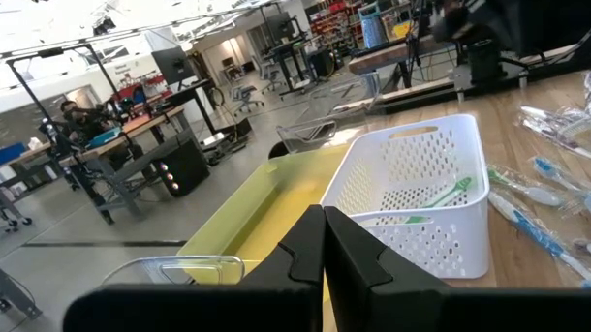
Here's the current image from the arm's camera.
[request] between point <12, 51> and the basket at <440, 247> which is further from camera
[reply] It's point <12, 51>.
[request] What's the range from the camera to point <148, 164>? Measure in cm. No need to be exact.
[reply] Around 348 cm.
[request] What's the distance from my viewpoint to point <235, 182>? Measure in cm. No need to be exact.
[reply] Roughly 334 cm from the viewpoint.
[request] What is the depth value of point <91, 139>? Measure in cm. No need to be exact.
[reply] The camera is 331 cm from point <91, 139>.
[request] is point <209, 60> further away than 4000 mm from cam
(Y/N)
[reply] Y
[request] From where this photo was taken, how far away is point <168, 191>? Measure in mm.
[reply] It's 3804 mm away.
